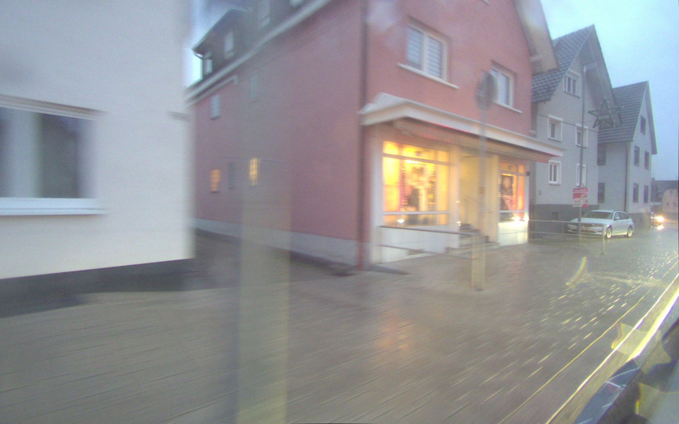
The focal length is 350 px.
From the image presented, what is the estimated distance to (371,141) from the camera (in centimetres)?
821

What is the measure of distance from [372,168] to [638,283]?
5.77 metres

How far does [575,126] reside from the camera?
20.3 metres

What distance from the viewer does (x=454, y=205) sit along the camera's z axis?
1000cm

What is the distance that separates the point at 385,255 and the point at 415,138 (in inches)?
118

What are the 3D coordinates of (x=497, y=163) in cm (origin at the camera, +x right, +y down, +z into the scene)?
(536, -142, 1154)

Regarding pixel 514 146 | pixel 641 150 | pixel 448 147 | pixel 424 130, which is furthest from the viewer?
pixel 641 150

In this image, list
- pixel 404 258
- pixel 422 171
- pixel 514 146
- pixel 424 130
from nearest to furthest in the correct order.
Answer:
pixel 424 130
pixel 404 258
pixel 422 171
pixel 514 146

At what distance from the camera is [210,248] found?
10921 millimetres

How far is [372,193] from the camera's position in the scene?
26.8 ft

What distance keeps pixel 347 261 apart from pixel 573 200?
1753 centimetres

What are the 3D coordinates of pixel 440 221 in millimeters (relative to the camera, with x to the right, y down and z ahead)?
(3059, 369, 10142)

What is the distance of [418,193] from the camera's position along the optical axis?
9.26 meters

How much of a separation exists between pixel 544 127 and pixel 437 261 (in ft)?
45.3

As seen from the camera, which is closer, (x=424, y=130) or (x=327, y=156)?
(x=424, y=130)

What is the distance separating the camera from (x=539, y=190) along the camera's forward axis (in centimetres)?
1813

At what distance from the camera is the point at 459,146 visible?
985 cm

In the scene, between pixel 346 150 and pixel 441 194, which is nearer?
pixel 346 150

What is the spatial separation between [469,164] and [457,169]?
2.40 metres

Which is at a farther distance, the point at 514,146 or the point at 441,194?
the point at 514,146

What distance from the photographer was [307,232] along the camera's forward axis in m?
10.3

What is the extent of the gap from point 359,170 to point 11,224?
634cm

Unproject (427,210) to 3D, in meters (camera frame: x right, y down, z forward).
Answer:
(2.50, 0.06, 9.46)
